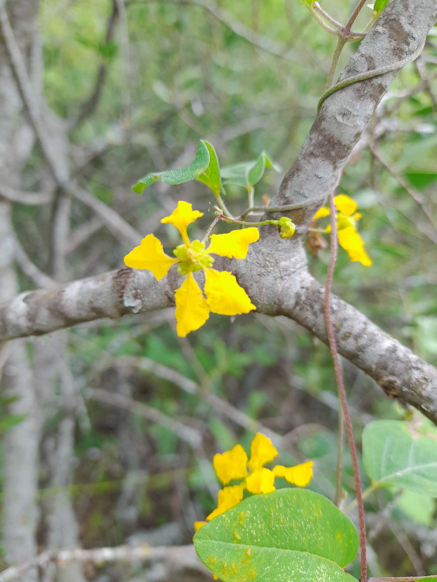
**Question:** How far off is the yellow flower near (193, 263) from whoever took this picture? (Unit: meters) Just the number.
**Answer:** 0.096

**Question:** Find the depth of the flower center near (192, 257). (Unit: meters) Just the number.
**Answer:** 0.096

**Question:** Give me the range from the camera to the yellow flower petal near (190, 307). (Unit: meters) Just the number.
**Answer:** 0.092

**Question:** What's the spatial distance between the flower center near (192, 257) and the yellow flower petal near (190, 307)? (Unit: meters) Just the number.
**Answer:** 0.012

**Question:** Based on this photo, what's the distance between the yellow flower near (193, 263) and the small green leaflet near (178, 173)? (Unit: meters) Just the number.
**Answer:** 0.020

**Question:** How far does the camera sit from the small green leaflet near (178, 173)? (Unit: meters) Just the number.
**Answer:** 0.091

